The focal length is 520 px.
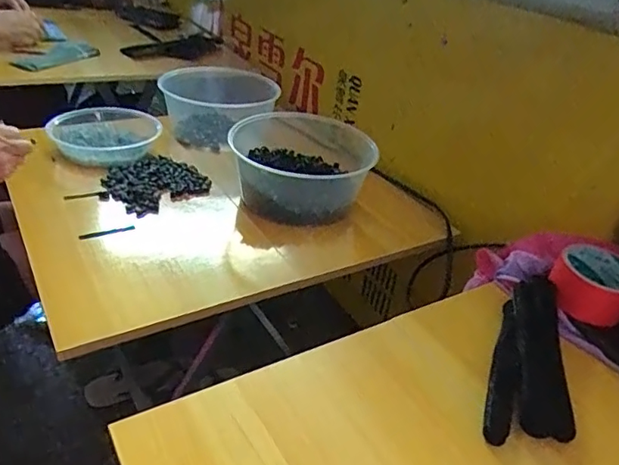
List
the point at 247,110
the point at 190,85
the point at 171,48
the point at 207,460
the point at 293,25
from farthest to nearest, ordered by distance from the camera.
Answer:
the point at 171,48 → the point at 293,25 → the point at 190,85 → the point at 247,110 → the point at 207,460

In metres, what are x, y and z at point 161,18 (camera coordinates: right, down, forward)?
(-0.438, -0.633, 1.553)

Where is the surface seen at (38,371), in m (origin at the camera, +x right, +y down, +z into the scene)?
(-0.616, 0.316, 1.194)

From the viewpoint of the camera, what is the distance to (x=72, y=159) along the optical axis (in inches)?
34.78

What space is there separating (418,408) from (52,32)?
1439mm

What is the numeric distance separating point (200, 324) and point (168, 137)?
0.422m

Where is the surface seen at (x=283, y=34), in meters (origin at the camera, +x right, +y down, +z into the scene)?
(-0.063, -0.475, 1.259)

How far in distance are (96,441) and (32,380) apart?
8.37 inches

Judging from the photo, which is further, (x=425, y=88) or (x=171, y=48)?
(x=171, y=48)

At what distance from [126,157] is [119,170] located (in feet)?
0.164

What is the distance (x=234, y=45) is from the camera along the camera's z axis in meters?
1.579

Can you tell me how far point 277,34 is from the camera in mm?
1245

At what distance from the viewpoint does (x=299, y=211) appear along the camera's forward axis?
0.790 metres

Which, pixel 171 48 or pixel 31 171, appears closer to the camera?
pixel 31 171

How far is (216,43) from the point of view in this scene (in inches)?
61.59

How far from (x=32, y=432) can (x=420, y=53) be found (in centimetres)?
104.9

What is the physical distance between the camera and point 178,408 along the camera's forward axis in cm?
44.5

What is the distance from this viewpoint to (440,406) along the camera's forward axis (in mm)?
468

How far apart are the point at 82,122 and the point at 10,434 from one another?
0.627 metres

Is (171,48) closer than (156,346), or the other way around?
(156,346)

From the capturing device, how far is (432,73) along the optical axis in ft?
3.216

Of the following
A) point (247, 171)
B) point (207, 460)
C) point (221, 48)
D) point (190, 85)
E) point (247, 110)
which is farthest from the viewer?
point (221, 48)

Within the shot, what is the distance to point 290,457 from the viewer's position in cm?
43.1
